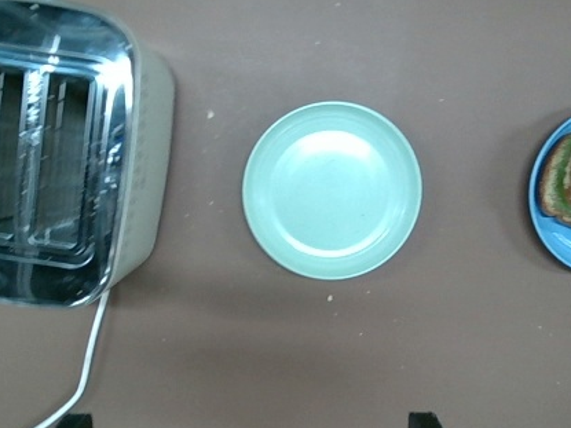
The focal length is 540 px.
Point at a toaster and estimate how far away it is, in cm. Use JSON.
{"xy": [54, 130], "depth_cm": 43.9}
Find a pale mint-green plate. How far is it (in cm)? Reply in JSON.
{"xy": [332, 185], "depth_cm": 60.8}
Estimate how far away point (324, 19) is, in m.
0.595
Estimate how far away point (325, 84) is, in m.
0.603
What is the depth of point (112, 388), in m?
0.635
